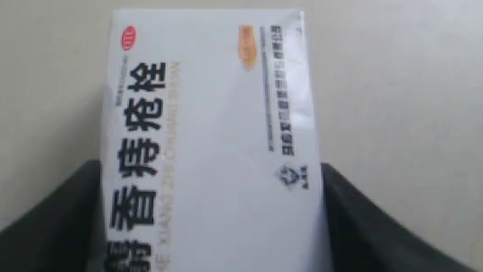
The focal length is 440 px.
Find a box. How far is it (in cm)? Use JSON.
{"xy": [210, 177], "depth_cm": 9.5}
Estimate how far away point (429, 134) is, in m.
0.15
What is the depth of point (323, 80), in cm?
16.3
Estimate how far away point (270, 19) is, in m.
0.11
